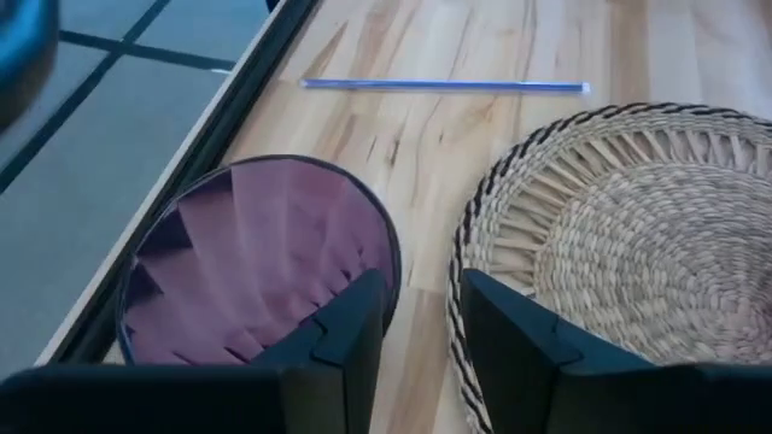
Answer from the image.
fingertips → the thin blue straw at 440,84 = 31.7 cm
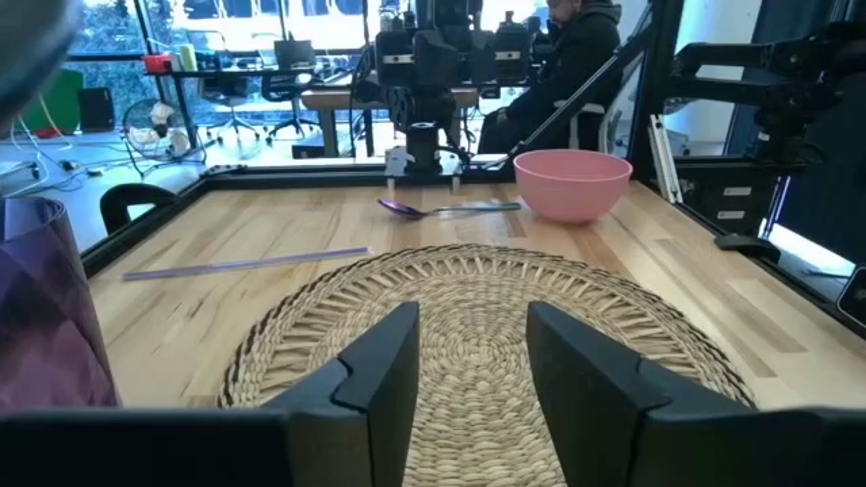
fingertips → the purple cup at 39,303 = 23.0 cm
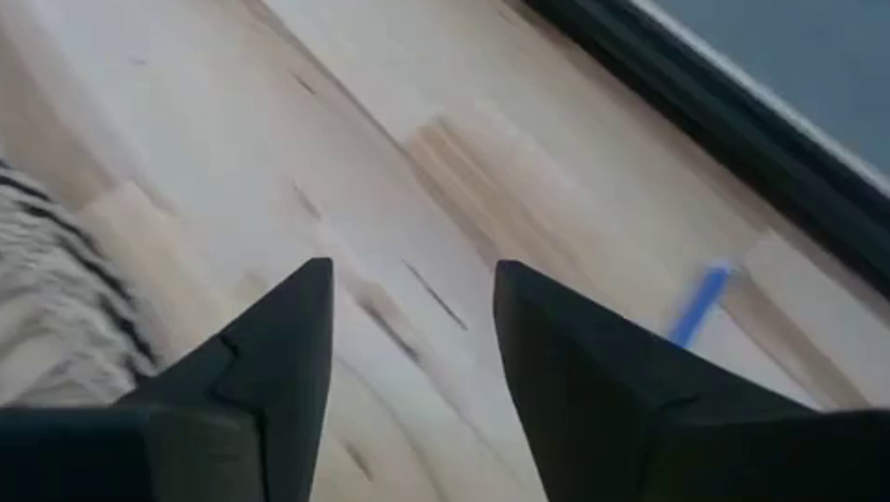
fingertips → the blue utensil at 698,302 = 14.7 cm
